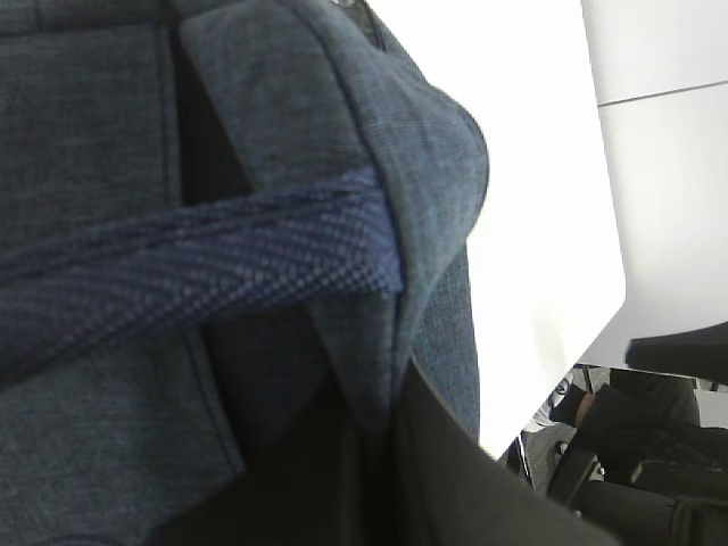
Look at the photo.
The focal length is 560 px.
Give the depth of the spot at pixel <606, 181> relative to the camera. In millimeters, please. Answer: about 751 millimeters
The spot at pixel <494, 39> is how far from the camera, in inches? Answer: about 21.6 inches
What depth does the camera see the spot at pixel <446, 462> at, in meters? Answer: about 0.075 meters
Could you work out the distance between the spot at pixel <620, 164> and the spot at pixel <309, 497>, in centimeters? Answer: about 80.0 centimeters
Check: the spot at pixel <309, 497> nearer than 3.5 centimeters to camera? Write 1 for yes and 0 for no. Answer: 0
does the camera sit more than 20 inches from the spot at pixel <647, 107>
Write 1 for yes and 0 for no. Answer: 1
